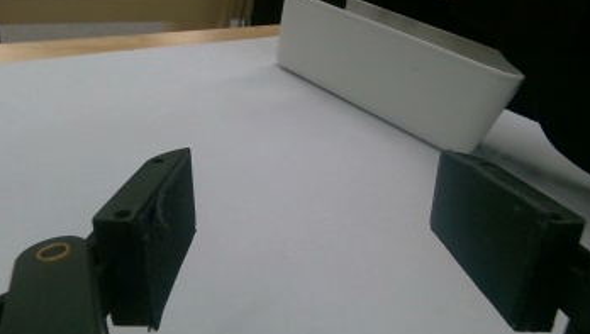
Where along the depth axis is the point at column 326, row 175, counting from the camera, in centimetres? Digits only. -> 30.5
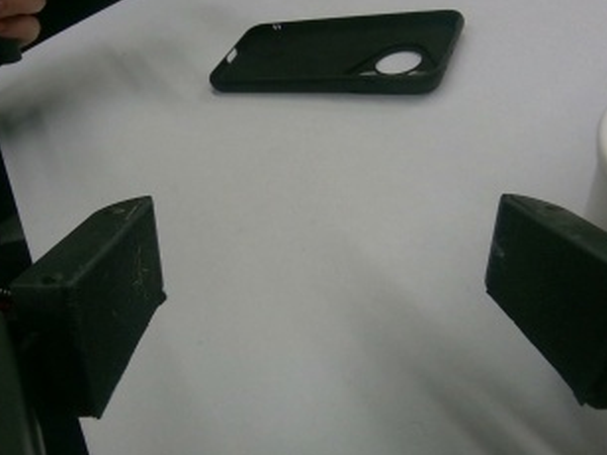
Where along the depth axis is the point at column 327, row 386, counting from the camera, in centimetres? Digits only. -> 15.6
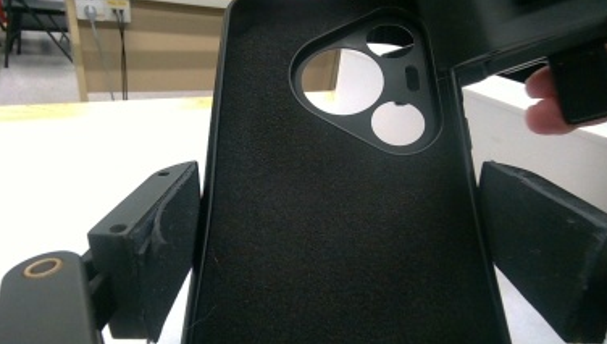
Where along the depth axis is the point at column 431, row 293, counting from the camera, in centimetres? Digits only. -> 8.2
